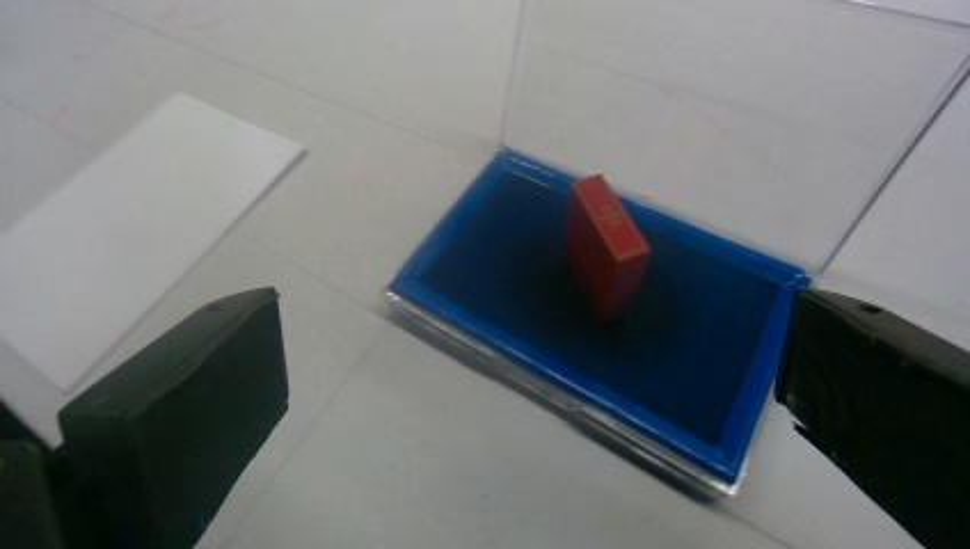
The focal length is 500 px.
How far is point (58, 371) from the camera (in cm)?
20.4
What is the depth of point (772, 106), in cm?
24.2
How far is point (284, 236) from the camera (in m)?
0.23
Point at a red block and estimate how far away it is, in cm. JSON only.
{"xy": [607, 248], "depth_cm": 14.4}
